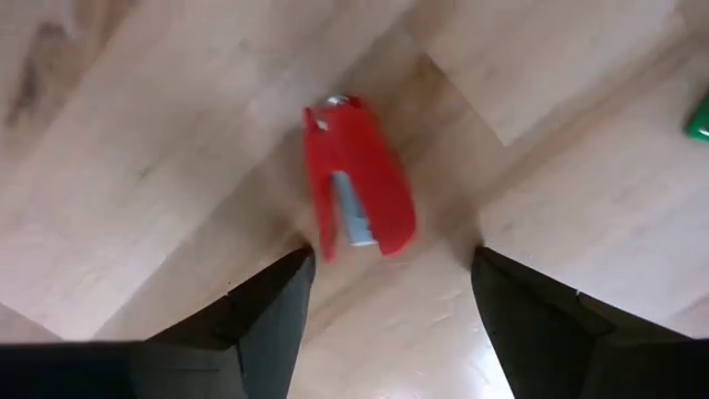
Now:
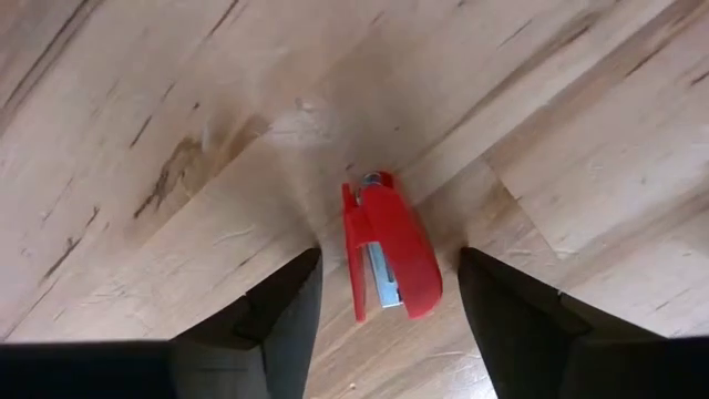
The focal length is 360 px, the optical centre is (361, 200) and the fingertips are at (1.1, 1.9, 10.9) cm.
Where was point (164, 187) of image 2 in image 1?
[36, 87]
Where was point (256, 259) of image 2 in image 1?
[161, 171]
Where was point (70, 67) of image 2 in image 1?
out of view
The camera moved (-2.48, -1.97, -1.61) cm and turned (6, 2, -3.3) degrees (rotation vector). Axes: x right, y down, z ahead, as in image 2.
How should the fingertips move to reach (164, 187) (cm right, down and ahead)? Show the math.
Match in image 1: (36, 87)
Lens distortion: small
Without the rotation = (36, 87) rotated by (-6, -2, 3.3) degrees = (29, 106)
Disparity in x = 29 - 164 = -135 px
Pixels from centre = 29 - 361 = -332 px
Depth = (focal length * move right - pixels from centre * move ahead) / disparity = (360 * (-2.48) - (-332) * (-1.61)) / (-135) = (-892.8 - 534.52) / (-135) = -1427.32 / (-135) = 10.6 cm
Right of the camera = (x - centre x) * depth / focal length = (164 - 361) * 10.6 / 360 = -5.8 cm
Down from the camera = (y - centre y) * depth / focal length = (187 - 200) * 10.6 / 360 = -0.4 cm
Offset = (right, down, depth) - fingertips = (-5.8, -0.4, 10.6) - (1.1, 1.9, 10.9) = (-6.9, -2.3, -0.3) cm
Would closing now pinch that exact spot? no
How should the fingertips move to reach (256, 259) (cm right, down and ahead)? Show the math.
Match in image 1: (161, 171)
Lens distortion: small
Without the rotation = (161, 171) rotated by (-6, -2, 3.3) degrees = (146, 197)
Disparity in x = 146 - 256 = -110 px
Pixels from centre = 146 - 361 = -215 px
Depth = (focal length * move right - pixels from centre * move ahead) / disparity = (360 * (-2.48) - (-215) * (-1.61)) / (-110) = (-892.8 - 346.15) / (-110) = -1238.95 / (-110) = 11.3 cm
Right of the camera = (x - centre x) * depth / focal length = (256 - 361) * 11.3 / 360 = -3.3 cm
Down from the camera = (y - centre y) * depth / focal length = (259 - 200) * 11.3 / 360 = 1.9 cm
Offset = (right, down, depth) - fingertips = (-3.3, 1.9, 11.3) - (1.1, 1.9, 10.9) = (-4.4, 0.0, 0.4) cm
Would closing now pinch that exact spot? maybe
